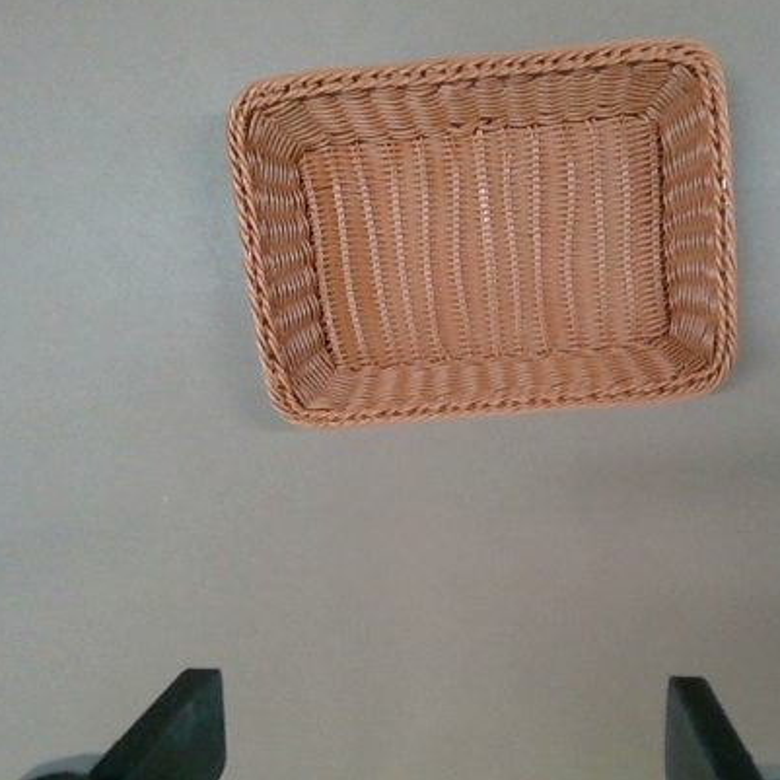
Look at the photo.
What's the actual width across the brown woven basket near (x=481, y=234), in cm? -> 24.6 centimetres.
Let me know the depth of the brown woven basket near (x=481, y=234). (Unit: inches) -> 23.2 inches.
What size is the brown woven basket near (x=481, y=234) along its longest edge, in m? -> 0.346 metres.
